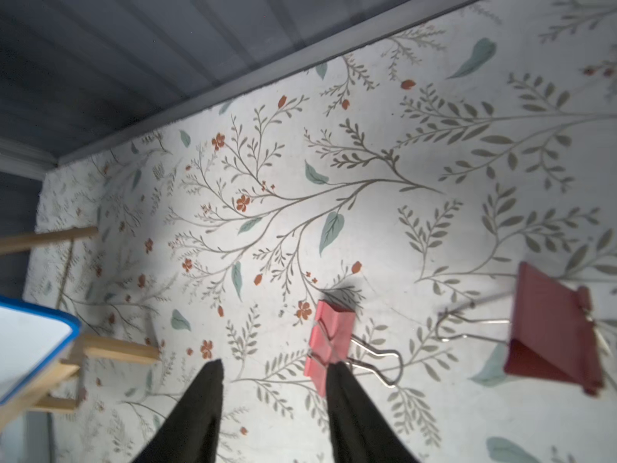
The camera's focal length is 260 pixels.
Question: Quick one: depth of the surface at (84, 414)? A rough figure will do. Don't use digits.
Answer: thirty centimetres

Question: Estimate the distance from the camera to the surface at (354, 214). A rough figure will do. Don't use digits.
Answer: nineteen centimetres

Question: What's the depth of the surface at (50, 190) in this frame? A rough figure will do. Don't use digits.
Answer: forty-four centimetres

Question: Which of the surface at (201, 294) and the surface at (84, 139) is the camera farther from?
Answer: the surface at (84, 139)

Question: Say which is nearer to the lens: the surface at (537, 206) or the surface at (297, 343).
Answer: the surface at (537, 206)

